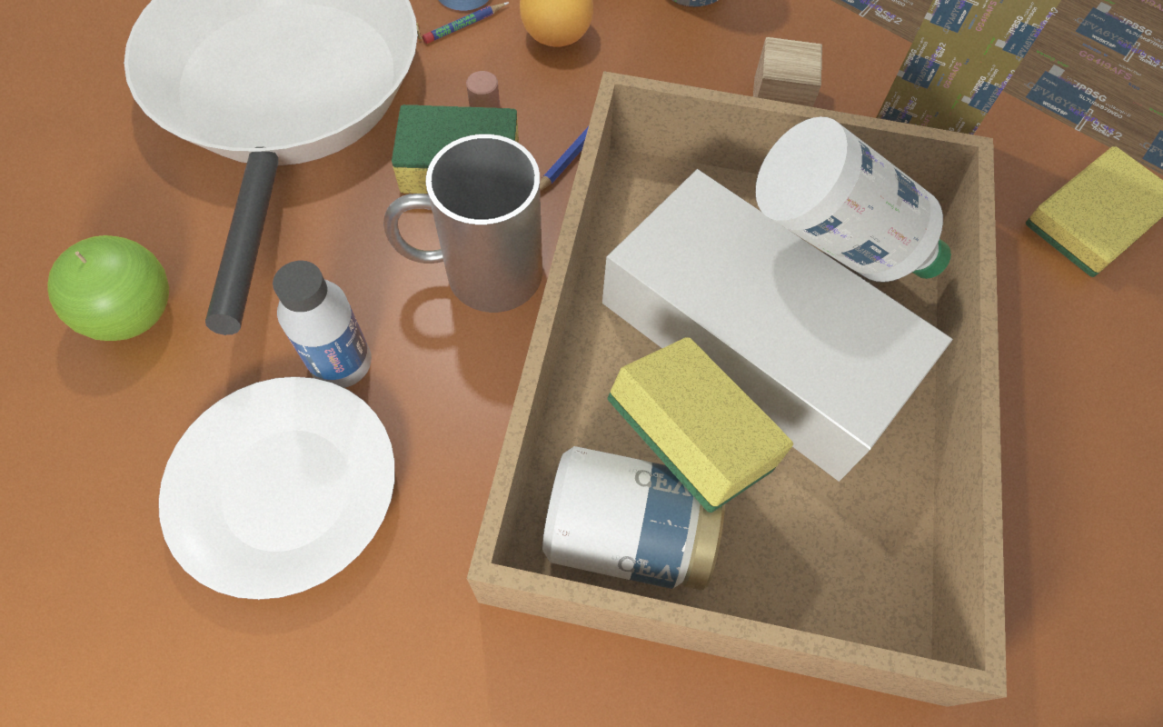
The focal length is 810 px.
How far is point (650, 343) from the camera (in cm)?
61.0
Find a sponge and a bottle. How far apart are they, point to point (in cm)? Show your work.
Sponge: pixel (699, 423), depth ≈ 48.0 cm
Bottle: pixel (321, 324), depth ≈ 51.8 cm
Gap in the image plane ≈ 24.3 cm
Depth gap = 51.8 − 48.0 = 3.8 cm
Total distance = √(gap in the image plane² + depth gap²) = √(24.3² + 3.8²) = 24.6 cm
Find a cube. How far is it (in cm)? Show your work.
Location: (789, 72)
Edge pixels: (758, 65), (821, 76)
Size in pixels = √((821 − 758)² + (76 − 65)²) = 64 px
Physical size ≈ 5.3 cm
Distance = focal length × physical size / size in pixels = 810 × 5.3 / 64 = 67.1 cm
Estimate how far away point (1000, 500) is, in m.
0.487
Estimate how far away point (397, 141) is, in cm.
64.5
